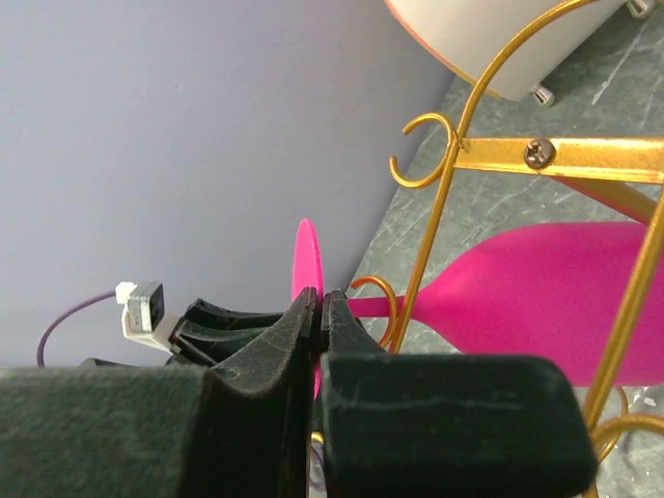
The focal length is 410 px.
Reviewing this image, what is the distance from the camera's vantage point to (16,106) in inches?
21.46

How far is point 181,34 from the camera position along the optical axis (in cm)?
57.2

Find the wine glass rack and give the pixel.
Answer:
[591,156]

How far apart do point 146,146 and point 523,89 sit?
1.762 feet

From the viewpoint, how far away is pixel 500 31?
0.398 metres

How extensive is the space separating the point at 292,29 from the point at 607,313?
603 millimetres

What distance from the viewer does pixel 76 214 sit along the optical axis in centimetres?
64.2

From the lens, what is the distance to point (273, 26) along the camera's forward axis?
1.982 feet

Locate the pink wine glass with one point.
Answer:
(540, 291)

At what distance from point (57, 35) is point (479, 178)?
0.604 metres

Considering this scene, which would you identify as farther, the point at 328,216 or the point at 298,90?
the point at 328,216

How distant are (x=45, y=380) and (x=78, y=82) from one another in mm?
666

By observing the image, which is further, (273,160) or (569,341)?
(273,160)

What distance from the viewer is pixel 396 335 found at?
17.0cm

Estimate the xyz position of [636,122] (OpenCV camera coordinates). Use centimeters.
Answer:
(31.2, -12.9, 42.3)

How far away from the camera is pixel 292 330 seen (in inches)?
3.95

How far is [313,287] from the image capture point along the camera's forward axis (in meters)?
0.144

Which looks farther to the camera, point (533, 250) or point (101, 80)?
point (101, 80)

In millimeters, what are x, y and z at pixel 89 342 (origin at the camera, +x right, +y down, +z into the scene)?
(-474, 183, 765)
